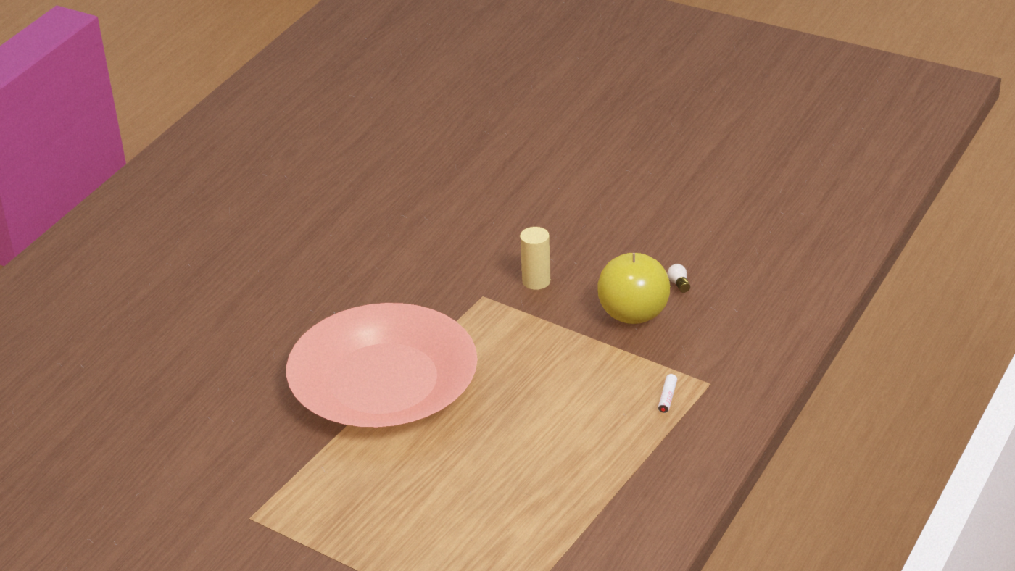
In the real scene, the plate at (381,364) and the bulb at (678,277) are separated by one foot, point to point.
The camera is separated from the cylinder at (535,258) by six feet.
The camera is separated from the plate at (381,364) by six feet.
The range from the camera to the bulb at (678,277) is six feet.
